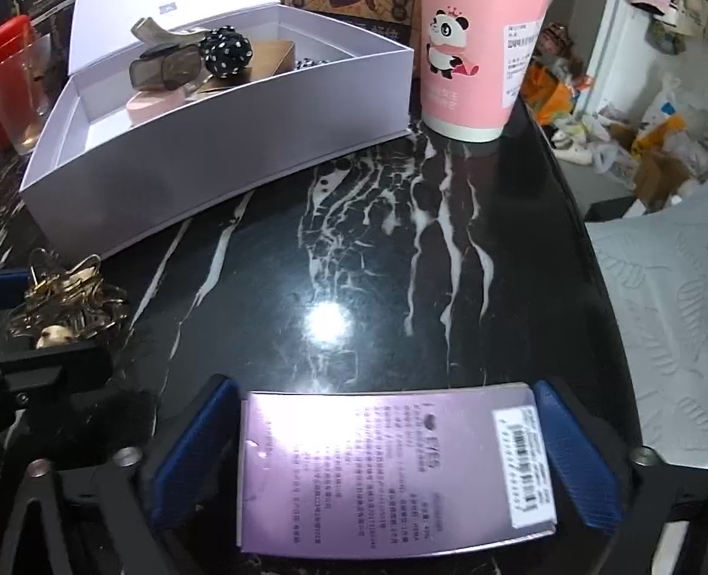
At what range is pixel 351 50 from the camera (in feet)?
0.734

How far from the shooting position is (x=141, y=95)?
0.231 m

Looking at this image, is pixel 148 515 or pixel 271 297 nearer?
pixel 148 515

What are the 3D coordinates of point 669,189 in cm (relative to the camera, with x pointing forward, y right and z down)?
(104.9, 128.0, -39.0)

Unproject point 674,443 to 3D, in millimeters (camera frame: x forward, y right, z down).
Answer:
(314, 417, 218)

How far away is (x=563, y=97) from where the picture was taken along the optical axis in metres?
1.440

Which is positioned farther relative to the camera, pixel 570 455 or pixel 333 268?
pixel 333 268

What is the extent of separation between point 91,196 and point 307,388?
133 millimetres

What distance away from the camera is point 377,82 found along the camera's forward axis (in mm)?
179

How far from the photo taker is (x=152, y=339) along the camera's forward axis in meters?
0.137

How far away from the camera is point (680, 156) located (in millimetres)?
1063

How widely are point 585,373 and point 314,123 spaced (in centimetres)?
17.6

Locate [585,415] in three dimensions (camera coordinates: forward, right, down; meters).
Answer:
(0.080, 0.061, 0.035)

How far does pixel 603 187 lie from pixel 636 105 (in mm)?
679

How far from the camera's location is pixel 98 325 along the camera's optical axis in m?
0.128

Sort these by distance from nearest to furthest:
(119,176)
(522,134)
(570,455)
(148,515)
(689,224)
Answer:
(148,515), (570,455), (119,176), (522,134), (689,224)

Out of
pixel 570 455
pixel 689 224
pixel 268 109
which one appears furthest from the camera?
pixel 689 224

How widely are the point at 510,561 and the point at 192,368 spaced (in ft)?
0.430

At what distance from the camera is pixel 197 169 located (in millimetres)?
162

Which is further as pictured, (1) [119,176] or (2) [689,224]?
(2) [689,224]

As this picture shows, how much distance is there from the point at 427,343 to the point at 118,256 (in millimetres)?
158

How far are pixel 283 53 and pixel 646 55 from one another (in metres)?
2.027

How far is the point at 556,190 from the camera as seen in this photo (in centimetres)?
18.8
